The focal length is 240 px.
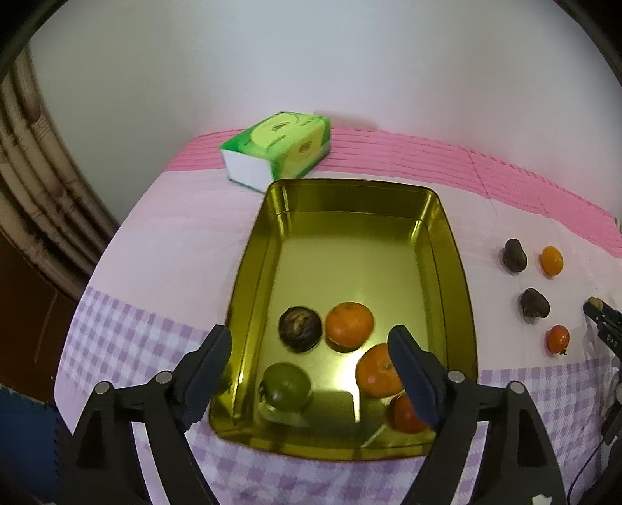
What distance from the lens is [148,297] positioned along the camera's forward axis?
8.82 inches

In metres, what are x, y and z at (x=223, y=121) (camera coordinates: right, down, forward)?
(-0.181, -0.301, 0.420)

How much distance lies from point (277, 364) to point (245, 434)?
6.5 cm

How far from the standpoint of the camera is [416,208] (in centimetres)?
24.0

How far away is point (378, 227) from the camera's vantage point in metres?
0.253

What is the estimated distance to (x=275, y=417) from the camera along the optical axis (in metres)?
0.158

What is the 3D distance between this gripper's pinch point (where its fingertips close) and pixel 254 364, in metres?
0.085

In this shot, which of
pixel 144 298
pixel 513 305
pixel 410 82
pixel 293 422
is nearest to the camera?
pixel 293 422

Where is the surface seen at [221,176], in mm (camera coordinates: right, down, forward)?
(-136, -135, 334)

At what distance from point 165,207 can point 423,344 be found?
374 millimetres

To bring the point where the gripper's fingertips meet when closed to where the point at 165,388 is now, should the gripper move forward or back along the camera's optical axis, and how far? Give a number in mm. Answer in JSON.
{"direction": "back", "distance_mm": 69}

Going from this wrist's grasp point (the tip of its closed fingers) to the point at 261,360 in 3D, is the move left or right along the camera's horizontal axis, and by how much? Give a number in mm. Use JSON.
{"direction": "left", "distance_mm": 39}

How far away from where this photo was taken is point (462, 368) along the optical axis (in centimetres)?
14.1

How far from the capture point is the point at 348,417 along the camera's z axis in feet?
0.507

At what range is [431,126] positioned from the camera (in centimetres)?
34.5

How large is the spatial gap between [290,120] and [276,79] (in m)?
0.142

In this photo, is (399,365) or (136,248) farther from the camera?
(136,248)

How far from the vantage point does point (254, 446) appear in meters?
0.108

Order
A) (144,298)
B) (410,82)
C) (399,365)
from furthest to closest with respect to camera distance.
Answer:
(410,82) > (144,298) > (399,365)

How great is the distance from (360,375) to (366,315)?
4.7 cm

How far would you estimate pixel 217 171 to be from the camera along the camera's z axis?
13.51 inches

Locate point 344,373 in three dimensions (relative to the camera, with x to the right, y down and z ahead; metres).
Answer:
(0.028, 0.087, 0.175)

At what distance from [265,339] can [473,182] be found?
36.7 centimetres

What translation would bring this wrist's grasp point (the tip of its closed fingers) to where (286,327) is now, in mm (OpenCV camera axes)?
(-17, 14, 48)

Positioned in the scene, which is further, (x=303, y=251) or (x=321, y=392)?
(x=303, y=251)

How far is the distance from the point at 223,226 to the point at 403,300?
21.5 centimetres

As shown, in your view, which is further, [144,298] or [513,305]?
[144,298]
